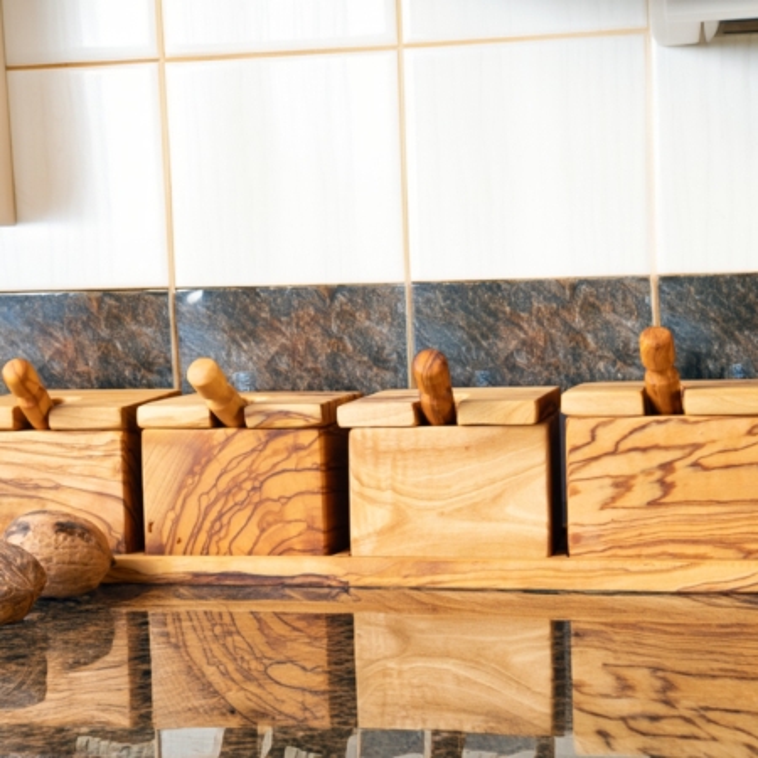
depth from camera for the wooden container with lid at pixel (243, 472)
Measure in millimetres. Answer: ~727 mm
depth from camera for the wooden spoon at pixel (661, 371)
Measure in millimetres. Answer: ~686 mm
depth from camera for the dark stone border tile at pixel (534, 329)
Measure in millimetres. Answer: ~783 mm
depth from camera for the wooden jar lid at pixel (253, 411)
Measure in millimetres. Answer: ~725 mm
